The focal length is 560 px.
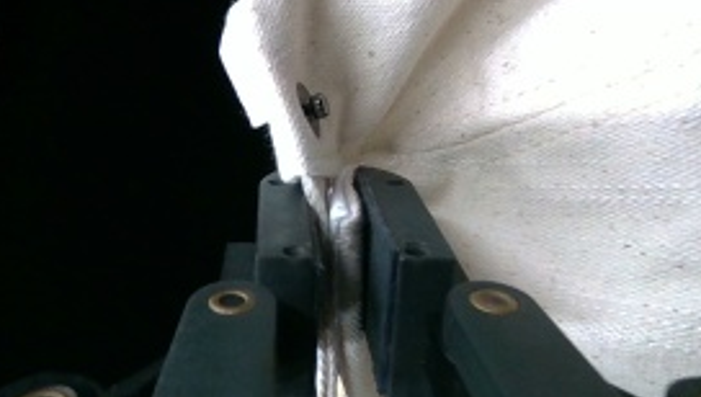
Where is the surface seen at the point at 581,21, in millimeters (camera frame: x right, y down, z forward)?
(60, -47, 154)

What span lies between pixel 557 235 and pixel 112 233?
1078 millimetres

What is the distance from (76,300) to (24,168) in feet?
0.915

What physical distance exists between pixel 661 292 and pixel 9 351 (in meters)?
1.152

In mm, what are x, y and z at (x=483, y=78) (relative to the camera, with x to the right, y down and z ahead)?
(35, -32, 153)

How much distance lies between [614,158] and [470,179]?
0.040 metres

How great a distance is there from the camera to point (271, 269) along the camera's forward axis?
7.8cm

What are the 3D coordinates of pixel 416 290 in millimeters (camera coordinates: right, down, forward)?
(9, 13, 79)

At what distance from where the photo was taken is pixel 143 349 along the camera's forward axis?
44.53 inches

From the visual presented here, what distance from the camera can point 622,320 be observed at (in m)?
0.173

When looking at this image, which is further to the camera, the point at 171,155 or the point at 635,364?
the point at 171,155

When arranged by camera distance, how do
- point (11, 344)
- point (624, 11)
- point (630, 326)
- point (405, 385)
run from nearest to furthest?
1. point (405, 385)
2. point (624, 11)
3. point (630, 326)
4. point (11, 344)

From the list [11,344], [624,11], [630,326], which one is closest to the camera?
[624,11]

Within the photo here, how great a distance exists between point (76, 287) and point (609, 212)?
3.628 ft

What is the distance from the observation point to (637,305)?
0.560 feet

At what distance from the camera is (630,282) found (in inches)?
6.73

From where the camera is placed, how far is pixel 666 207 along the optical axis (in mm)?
163

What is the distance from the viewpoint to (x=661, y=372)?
0.169 meters

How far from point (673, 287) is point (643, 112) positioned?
49 millimetres

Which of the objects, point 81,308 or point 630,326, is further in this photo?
point 81,308

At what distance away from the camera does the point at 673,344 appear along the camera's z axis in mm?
167

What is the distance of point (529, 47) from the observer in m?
0.156
